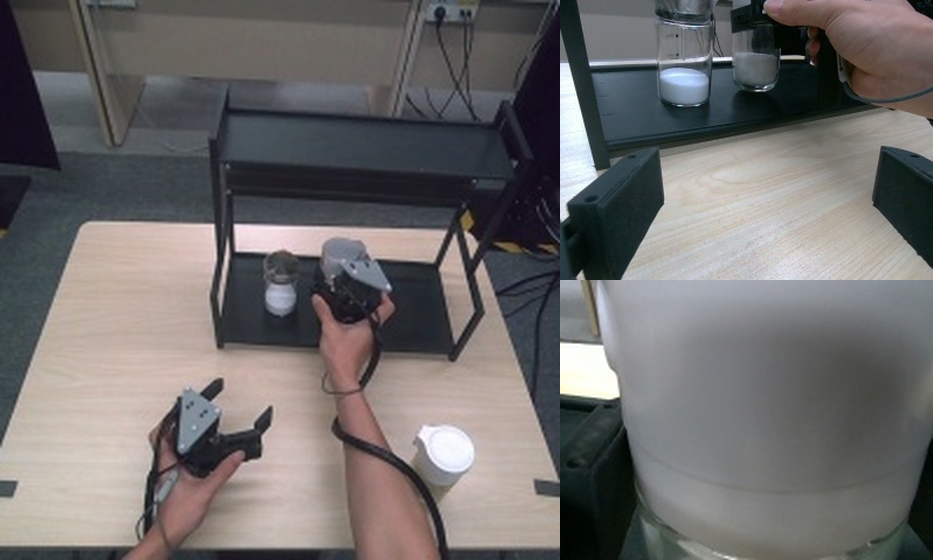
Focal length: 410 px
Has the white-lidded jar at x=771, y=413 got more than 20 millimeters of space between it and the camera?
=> yes
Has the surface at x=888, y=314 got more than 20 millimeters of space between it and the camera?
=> yes
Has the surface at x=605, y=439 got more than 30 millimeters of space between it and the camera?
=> yes
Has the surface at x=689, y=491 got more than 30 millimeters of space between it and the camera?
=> yes
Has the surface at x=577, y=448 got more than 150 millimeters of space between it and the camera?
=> no
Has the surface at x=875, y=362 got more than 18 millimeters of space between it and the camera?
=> yes
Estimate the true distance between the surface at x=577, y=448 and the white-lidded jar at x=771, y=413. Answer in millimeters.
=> 40 millimeters
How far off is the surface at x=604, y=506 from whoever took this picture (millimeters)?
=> 68 millimeters
